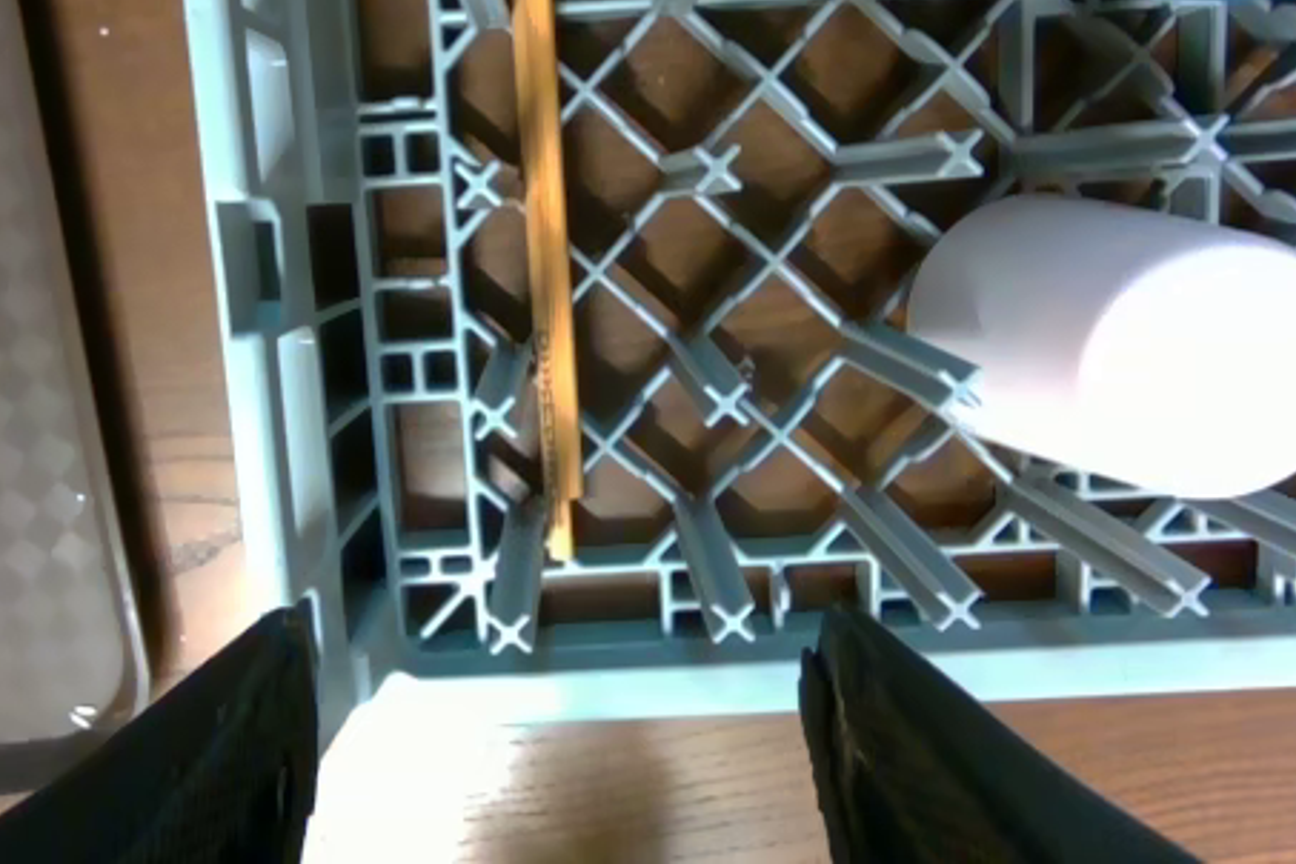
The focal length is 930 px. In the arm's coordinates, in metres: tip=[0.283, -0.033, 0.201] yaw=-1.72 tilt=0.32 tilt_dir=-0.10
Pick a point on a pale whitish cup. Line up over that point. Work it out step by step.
Pale whitish cup: at (1157, 333)
Spot straight below the gripper: (559, 389)
Error right in the image ~ 0.124 m
Error up in the image ~ 0.027 m
Image right, in the arm's axes = (cos(yaw), sin(yaw)) = (cos(-1.72), sin(-1.72)) = (-0.149, -0.989)
Image up, in the arm's axes = (-sin(yaw), cos(yaw)) = (0.989, -0.149)
Move = error right * image right + error up * image up = 0.124 * (-0.149, -0.989) + 0.027 * (0.989, -0.149) = (0.008, -0.127) m
Target = tip + move = (0.283, -0.033) + (0.008, -0.127) = (0.291, -0.160) m
Distance to move = sqrt(0.008**2 + (-0.127)**2) = 0.127 m
Lined up to begin with (within 0.02 m)? 0.127 >= 0.02, so no
